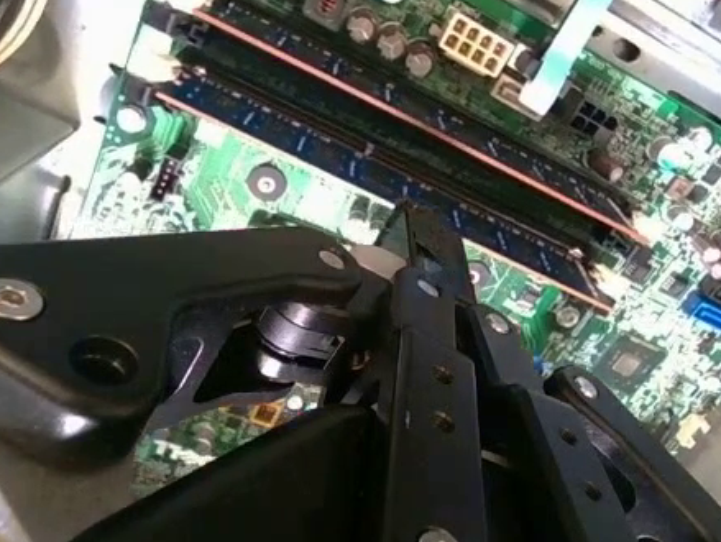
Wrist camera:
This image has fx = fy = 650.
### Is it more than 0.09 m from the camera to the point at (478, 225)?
Yes

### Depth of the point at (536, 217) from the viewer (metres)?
0.206 m, roughly.

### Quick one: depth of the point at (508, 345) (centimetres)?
The depth is 11.5 cm.

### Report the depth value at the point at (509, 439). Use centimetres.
Around 9.3 cm.

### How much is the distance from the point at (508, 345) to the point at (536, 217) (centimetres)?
My estimate is 10.1 cm.

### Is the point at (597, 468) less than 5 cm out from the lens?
No

